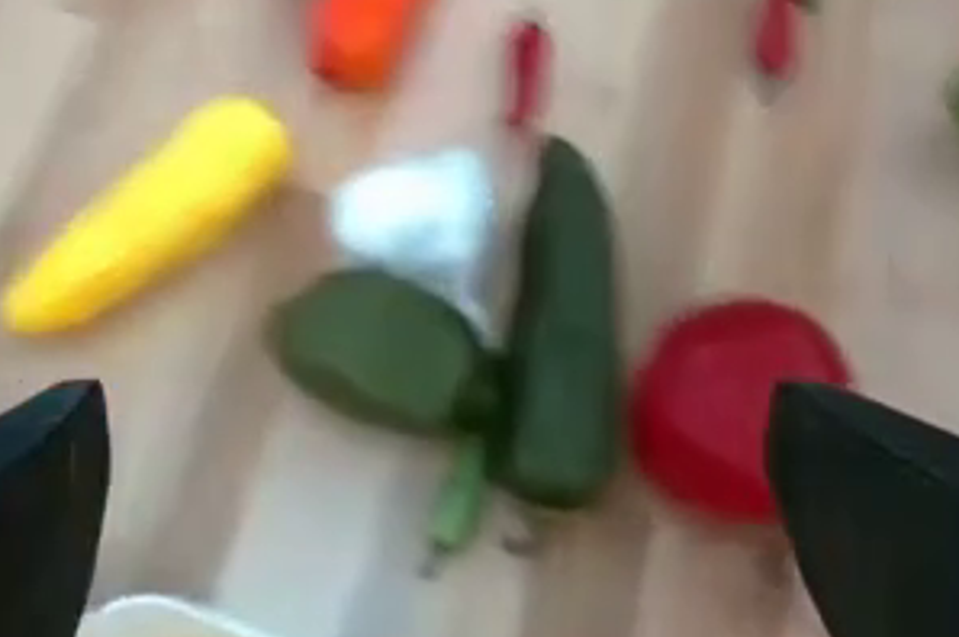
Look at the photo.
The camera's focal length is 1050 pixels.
The yellow squash @ [178, 204] — real length, in centimetres? Answer: 11.6
How far would I have to move to get from the red tomato @ [751, 342] to the yellow squash @ [178, 204] in a straight line, in centimetres? Answer: 19.2
Which one is closer to the lens, the yellow squash @ [178, 204] or the red tomato @ [751, 342], in this image? Answer: red tomato
